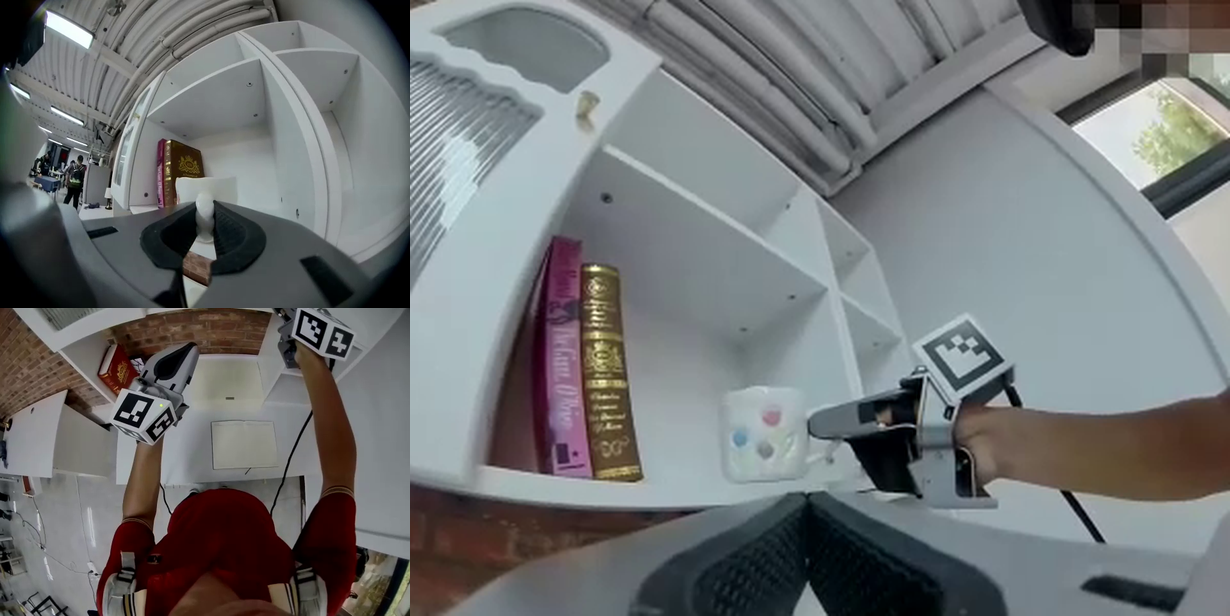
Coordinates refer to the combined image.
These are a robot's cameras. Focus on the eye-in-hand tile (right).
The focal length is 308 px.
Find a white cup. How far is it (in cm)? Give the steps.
Pixel: (761, 434)
Opposite edges: (774, 386), (781, 480)
Size in the image = √((781 − 774)² + (480 − 386)²) = 94 px
True size ≈ 9.0 cm
Distance = focal length × true size ÷ size in the image = 308 × 9.0 ÷ 94 = 29.5 cm
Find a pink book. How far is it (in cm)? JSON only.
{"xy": [558, 358], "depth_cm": 22.9}
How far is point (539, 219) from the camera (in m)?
0.171
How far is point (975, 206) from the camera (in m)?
1.019
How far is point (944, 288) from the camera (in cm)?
102.6
